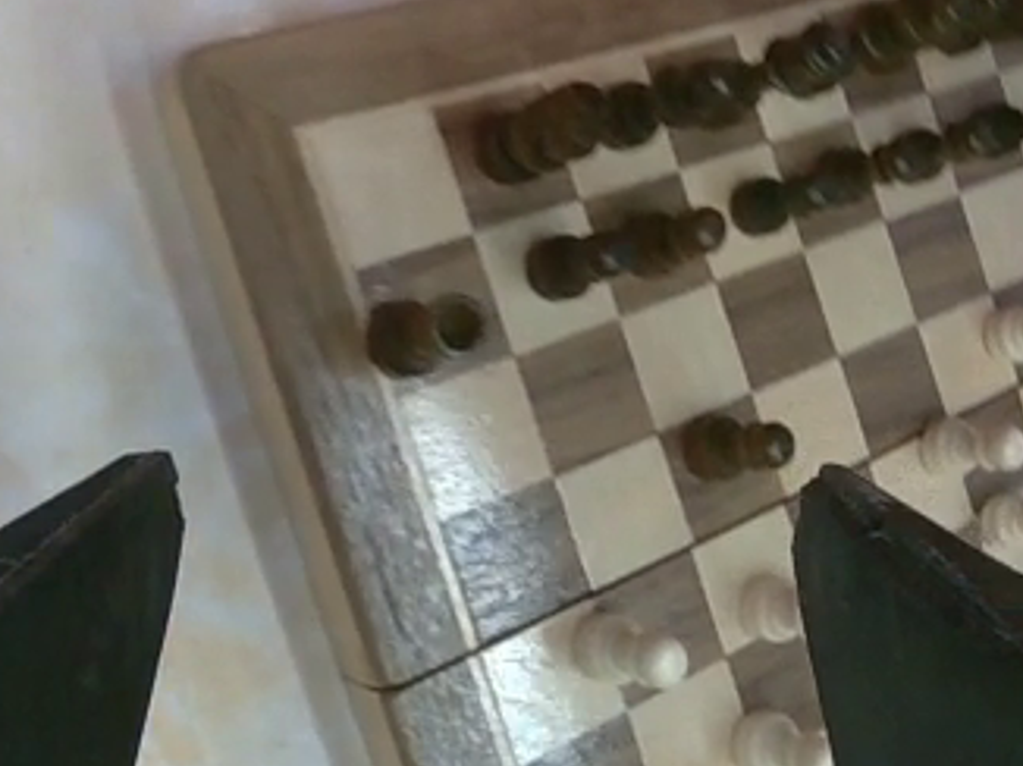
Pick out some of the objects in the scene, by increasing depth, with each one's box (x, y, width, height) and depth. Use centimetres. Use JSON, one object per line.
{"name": "dark brown chess piece", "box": [477, 82, 126, 103], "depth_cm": 26.2}
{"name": "dark brown chess piece", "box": [364, 295, 122, 82], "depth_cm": 26.5}
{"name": "dark brown chess piece", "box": [766, 22, 88, 75], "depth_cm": 27.4}
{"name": "white chess piece", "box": [571, 609, 119, 82], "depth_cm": 27.7}
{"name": "dark brown chess piece", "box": [599, 82, 63, 69], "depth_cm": 28.9}
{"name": "dark brown chess piece", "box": [678, 414, 116, 66], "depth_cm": 29.5}
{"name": "dark brown chess piece", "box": [872, 129, 76, 56], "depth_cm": 31.0}

